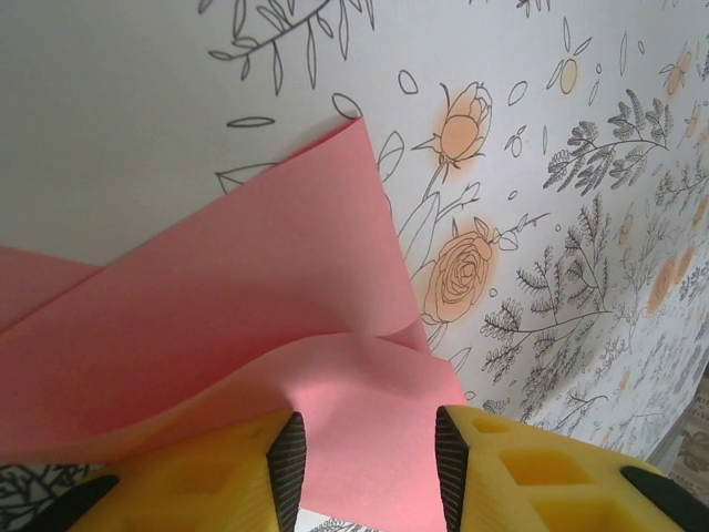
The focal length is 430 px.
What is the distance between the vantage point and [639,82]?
154 mm

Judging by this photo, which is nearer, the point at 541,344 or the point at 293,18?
the point at 293,18

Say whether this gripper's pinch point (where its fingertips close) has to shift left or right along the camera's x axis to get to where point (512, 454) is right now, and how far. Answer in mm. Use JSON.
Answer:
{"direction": "right", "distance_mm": 23}

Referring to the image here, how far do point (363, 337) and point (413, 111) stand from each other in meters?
0.049

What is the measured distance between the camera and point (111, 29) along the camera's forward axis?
0.052 m

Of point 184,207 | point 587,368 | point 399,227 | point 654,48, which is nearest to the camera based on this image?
point 184,207

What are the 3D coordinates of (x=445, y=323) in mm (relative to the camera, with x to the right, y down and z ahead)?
(24, 16, 120)

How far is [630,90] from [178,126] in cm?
15.8

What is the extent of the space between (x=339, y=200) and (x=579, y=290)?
13.8 centimetres

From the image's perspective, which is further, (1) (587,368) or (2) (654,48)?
(1) (587,368)

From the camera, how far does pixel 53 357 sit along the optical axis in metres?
0.058

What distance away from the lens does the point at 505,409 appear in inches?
6.57

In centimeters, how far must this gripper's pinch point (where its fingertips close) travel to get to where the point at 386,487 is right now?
3.4

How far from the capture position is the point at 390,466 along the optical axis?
4.42 inches

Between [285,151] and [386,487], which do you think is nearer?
[285,151]

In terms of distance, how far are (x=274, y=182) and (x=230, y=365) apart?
0.033m

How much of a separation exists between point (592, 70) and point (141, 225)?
0.438 feet

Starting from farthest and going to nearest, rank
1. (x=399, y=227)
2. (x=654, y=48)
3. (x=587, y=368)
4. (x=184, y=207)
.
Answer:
(x=587, y=368) > (x=654, y=48) > (x=399, y=227) > (x=184, y=207)

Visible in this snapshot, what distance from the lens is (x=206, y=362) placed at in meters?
0.072

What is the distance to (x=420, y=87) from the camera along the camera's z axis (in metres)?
0.087

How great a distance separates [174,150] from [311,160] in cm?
2.4

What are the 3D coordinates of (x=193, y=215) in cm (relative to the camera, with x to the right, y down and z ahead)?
(-2.5, -0.8, 6.5)

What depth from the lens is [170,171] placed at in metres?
0.061

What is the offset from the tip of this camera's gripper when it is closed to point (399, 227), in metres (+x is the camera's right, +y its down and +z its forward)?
(0.007, -0.043, 0.002)

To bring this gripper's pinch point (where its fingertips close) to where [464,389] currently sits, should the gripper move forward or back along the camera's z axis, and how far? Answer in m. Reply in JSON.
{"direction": "forward", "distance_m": 0.046}

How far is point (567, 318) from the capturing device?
0.589ft

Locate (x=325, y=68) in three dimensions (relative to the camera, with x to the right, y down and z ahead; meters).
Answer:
(-0.006, -0.033, 0.072)
